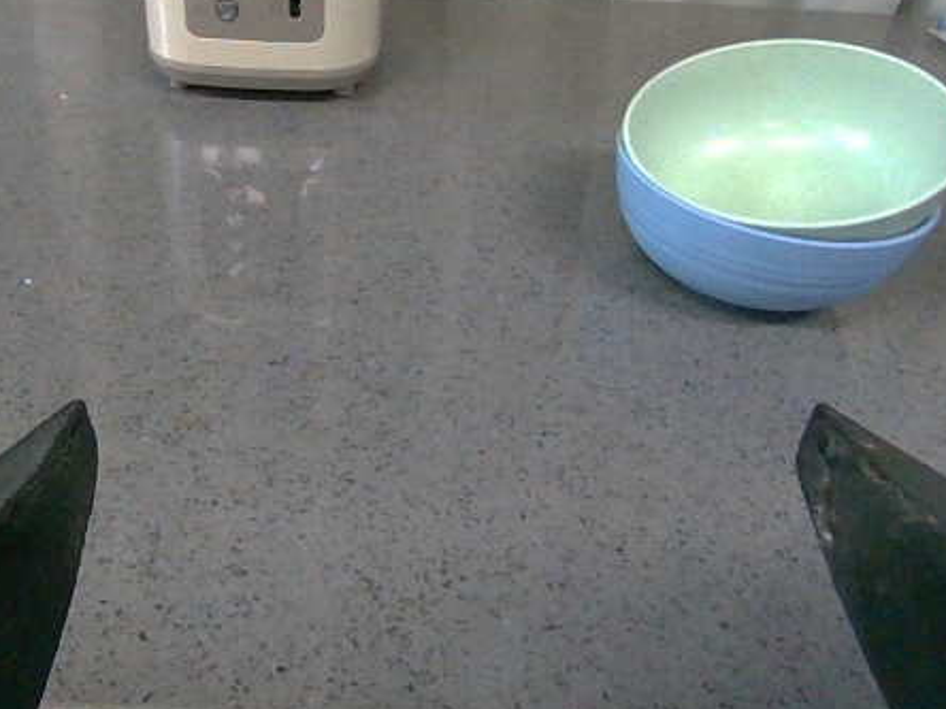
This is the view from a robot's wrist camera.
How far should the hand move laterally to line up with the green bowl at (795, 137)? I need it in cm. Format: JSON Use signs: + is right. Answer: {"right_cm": 20.6}
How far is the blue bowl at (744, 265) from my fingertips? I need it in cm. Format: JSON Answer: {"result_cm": 27.7}
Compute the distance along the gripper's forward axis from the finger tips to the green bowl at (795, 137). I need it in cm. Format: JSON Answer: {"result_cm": 30.9}
